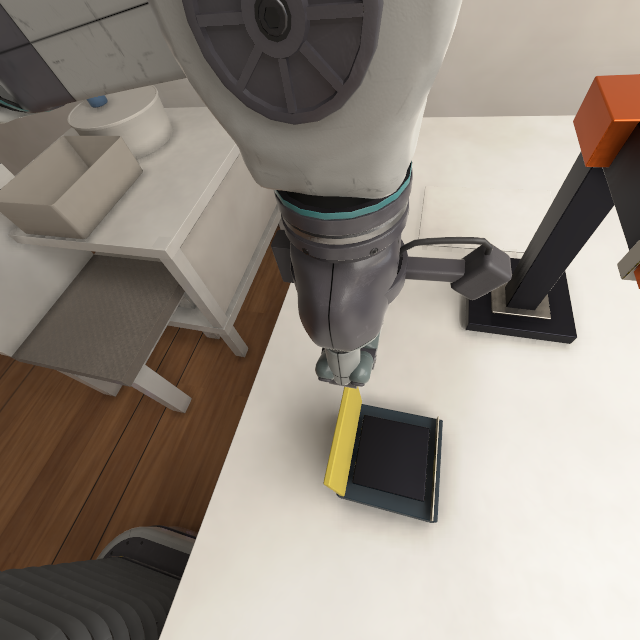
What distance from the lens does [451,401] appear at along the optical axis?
563 millimetres

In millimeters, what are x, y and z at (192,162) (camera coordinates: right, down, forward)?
(-467, -577, 1183)

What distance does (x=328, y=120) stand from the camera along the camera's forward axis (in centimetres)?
8.8

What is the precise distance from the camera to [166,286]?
123.8 centimetres

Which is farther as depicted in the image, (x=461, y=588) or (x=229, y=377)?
(x=229, y=377)

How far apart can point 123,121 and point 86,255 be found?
0.57 metres

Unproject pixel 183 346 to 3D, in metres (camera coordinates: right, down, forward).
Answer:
(-0.687, 0.133, 1.625)

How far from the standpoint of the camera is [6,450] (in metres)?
1.45

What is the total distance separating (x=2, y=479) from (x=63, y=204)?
126.6 cm

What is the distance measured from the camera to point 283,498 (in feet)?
1.70

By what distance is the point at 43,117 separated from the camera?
1.78 metres

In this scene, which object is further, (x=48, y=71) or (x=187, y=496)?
(x=187, y=496)

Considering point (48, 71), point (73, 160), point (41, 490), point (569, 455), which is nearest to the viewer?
point (48, 71)

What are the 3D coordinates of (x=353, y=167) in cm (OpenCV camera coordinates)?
(1.0, -4.7, 9.9)

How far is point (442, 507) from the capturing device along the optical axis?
482 millimetres

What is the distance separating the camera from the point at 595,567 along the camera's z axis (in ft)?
1.39

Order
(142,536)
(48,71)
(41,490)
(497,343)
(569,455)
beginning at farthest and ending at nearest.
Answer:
(41,490) → (142,536) → (497,343) → (569,455) → (48,71)

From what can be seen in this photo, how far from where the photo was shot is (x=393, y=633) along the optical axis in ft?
1.36

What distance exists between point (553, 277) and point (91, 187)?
1246 mm

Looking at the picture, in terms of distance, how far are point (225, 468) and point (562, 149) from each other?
1147mm

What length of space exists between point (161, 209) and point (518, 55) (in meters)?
1.30

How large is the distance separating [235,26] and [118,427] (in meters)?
1.71

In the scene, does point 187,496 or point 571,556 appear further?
point 187,496
